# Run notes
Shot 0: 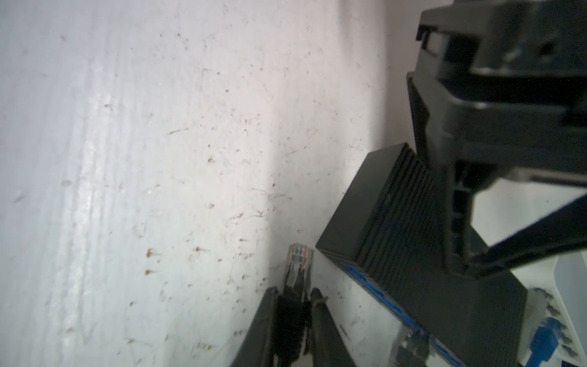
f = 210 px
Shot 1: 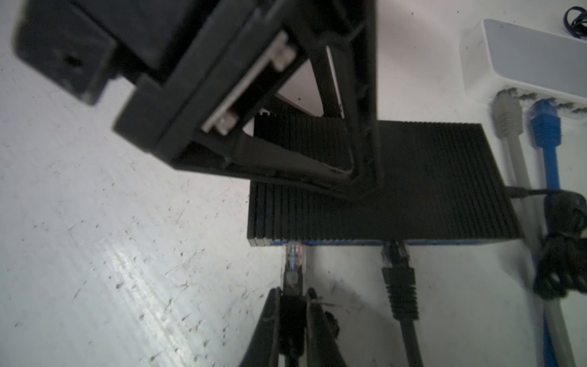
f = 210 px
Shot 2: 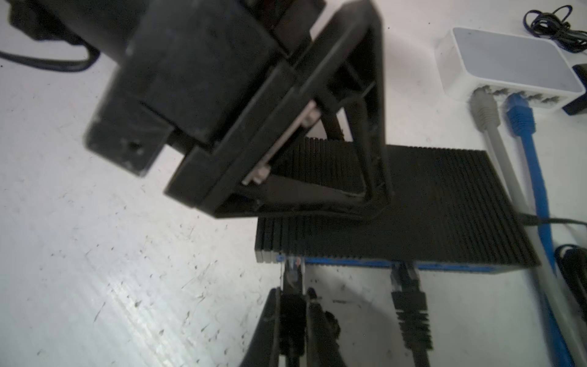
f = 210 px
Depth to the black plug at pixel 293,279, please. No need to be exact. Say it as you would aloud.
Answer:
Nine centimetres.
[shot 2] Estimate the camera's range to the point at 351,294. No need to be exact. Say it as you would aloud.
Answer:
Twelve centimetres.
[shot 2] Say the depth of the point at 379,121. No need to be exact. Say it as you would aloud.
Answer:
Six centimetres.
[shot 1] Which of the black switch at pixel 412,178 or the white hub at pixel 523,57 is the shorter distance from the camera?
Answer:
The black switch.
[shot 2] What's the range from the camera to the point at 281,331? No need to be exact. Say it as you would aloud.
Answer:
Eight centimetres.
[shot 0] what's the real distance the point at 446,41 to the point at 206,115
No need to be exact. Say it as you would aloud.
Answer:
Nine centimetres.
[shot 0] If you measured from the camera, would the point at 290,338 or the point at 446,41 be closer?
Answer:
The point at 446,41.
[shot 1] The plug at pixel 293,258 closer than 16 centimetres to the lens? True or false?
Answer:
True.
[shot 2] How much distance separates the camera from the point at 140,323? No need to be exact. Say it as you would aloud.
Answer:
Eleven centimetres.
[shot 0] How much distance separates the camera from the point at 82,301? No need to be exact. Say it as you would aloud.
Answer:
Seven centimetres.
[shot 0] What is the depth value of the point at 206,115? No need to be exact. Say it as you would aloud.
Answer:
Ten centimetres.
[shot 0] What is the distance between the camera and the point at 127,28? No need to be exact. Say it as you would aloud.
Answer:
Nine centimetres.
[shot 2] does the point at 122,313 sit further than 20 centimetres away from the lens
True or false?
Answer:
False.
